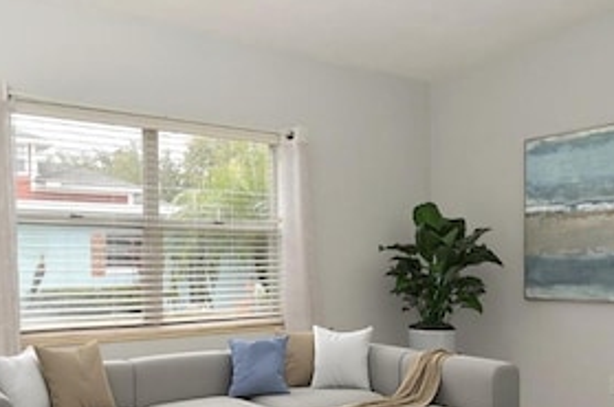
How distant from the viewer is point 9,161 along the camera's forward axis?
137 inches

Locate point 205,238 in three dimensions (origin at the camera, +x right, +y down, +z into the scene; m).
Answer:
(-0.73, 0.26, 4.47)

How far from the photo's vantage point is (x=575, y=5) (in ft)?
14.7

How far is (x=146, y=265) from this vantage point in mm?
4124

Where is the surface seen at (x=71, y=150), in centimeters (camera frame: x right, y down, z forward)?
(-147, -32, 385)

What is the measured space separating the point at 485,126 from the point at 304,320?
2165mm

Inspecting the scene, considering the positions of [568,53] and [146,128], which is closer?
[146,128]

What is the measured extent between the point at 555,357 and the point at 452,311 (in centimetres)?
79

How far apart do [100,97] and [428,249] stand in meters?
2.67

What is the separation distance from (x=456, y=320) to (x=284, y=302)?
163 centimetres

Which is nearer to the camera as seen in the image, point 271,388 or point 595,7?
point 271,388

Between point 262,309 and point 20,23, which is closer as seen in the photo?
point 20,23

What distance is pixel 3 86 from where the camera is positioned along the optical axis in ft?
11.4

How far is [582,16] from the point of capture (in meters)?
4.70

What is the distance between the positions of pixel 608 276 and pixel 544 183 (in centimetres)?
81

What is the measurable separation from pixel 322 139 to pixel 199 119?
1.13 metres

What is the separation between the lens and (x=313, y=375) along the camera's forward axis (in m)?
4.08

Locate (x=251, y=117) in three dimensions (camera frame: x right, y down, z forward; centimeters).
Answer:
(-43, -60, 472)

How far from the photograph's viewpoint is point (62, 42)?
3.83m

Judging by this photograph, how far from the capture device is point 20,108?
364 centimetres

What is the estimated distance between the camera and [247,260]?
15.4ft
